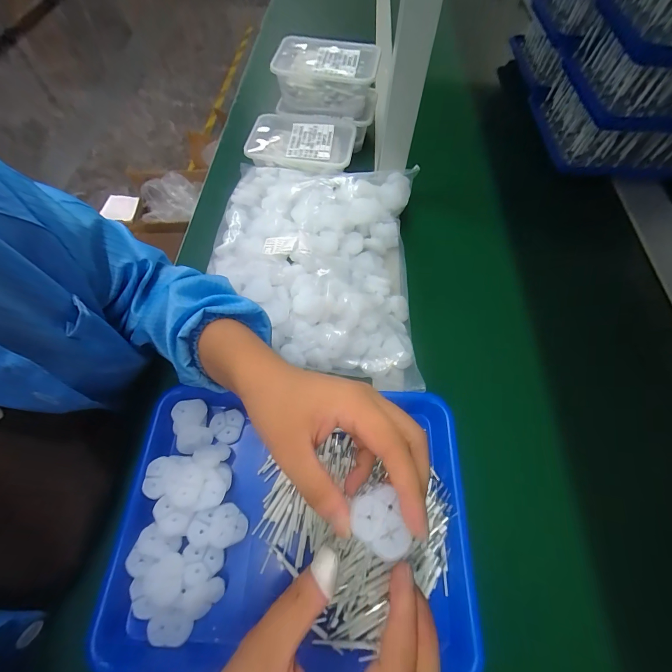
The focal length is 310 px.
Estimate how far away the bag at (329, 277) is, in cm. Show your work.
Edge pixels: (378, 173), (378, 390)
Real size ≈ 30.1 cm
Size in the image = 390 - 173 = 217 px
Depth = focal length × real size / size in the image = 310 × 30.1 / 217 = 43.0 cm
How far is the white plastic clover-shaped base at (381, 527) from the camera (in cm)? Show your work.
Edge pixels: (384, 483), (384, 561)
Real size ≈ 4.6 cm
Size in the image = 561 - 483 = 78 px
Depth = focal length × real size / size in the image = 310 × 4.6 / 78 = 18.3 cm
